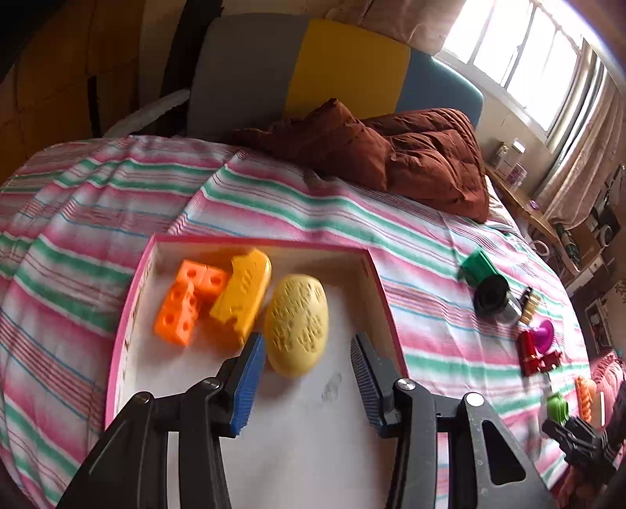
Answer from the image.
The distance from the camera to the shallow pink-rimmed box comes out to 0.187 m.
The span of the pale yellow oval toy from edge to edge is 0.044 m.
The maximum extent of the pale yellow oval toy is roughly 0.071 m.
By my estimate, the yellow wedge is 0.157 m from the camera.
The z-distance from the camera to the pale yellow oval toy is 0.148 m.
